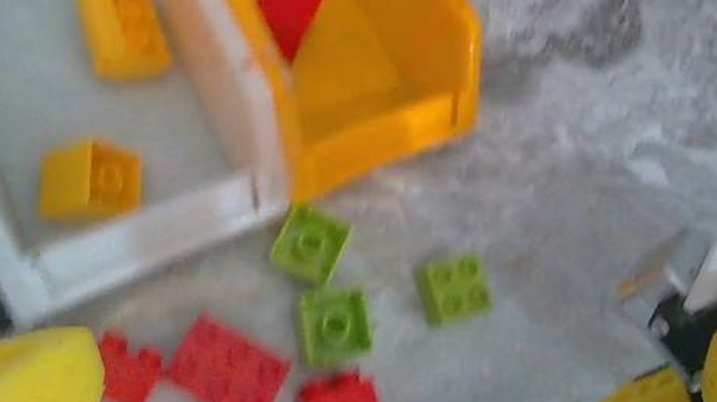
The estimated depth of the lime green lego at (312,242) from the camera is 30 centimeters.
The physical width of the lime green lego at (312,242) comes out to 3 centimeters.
